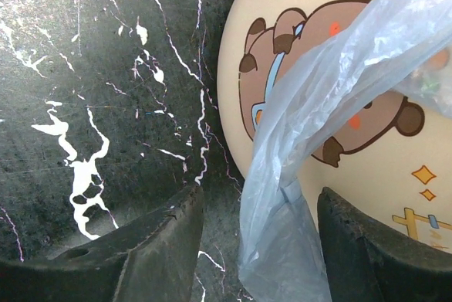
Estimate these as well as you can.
Q: how far is the trash bag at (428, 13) off the gripper centerline, left or right?
A: right: 4.8 cm
Q: How far is the trash bag in front of your fingers, counting only the direction they point?
A: approx. 0.7 cm
